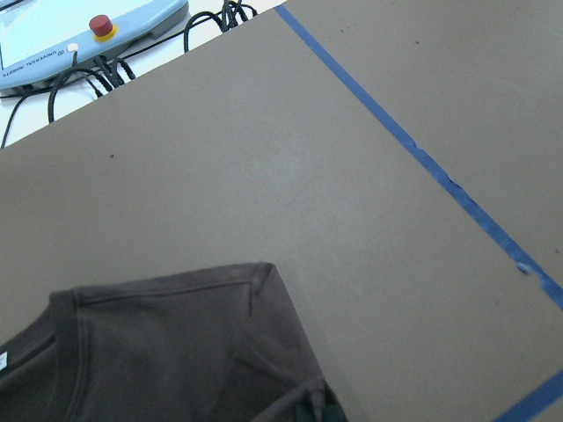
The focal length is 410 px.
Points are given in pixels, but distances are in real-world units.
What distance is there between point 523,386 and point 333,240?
0.142 meters

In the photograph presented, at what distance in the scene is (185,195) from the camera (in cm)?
33.0

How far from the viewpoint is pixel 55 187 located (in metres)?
0.353

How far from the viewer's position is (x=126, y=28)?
0.562m

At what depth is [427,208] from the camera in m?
0.294

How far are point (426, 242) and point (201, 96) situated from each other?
240 mm

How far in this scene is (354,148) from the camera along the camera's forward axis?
328mm

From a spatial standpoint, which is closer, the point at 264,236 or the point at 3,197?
the point at 264,236

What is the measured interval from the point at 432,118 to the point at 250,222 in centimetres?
17.1

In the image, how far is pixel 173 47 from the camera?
571mm

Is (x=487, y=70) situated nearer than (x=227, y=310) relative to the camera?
No

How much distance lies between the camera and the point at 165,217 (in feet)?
1.058

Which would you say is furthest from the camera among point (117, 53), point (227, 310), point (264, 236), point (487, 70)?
point (117, 53)

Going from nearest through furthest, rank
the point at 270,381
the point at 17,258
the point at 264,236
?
the point at 270,381 → the point at 264,236 → the point at 17,258

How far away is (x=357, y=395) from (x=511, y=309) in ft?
0.360

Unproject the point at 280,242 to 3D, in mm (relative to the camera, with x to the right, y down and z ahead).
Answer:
(-2, 24, 298)

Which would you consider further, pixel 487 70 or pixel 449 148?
pixel 487 70

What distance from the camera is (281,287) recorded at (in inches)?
11.05

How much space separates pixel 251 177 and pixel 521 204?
19.9cm

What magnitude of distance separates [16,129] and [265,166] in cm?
41.1

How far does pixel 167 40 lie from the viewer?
580mm

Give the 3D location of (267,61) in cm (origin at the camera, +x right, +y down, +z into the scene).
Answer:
(-1.4, -14.3, 39.2)

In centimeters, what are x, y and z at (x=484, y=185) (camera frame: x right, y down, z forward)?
(14.7, -1.7, 29.6)
